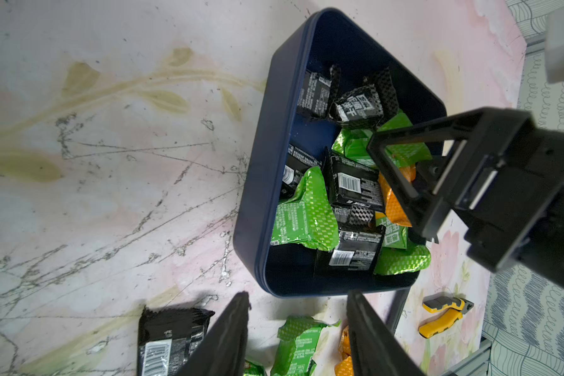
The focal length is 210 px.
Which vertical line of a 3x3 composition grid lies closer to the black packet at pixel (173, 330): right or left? Left.
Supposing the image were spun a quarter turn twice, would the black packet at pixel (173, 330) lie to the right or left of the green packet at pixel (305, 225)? Right.
